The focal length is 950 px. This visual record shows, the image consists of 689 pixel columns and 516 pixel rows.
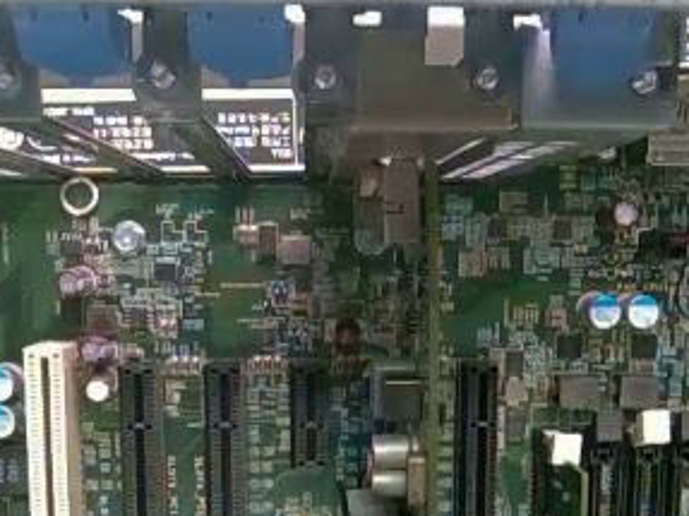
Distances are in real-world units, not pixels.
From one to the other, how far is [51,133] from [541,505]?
5.78 inches

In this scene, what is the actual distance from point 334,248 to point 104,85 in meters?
0.118

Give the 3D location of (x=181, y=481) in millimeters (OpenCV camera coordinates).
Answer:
(-40, 55, 229)

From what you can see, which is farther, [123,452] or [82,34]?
[123,452]

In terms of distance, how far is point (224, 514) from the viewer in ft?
0.752

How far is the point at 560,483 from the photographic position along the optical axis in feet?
0.705

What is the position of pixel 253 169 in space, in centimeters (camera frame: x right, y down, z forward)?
(-2.1, -2.0, 22.1)

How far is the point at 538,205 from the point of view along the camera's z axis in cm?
23.3

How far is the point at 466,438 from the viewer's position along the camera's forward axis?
0.744 feet

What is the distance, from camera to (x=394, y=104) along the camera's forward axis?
0.123 metres

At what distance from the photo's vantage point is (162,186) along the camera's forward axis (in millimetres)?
230

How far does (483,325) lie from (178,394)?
0.252ft

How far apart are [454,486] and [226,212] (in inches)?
3.43

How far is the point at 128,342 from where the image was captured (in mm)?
229

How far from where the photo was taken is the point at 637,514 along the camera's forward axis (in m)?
0.230

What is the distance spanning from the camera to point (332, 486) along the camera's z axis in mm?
231

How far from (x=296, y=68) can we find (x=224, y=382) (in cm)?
11.6

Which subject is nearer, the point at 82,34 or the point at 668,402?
the point at 82,34

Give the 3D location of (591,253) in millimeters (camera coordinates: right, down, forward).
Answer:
(61, -1, 233)

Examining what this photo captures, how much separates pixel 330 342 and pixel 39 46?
133 mm
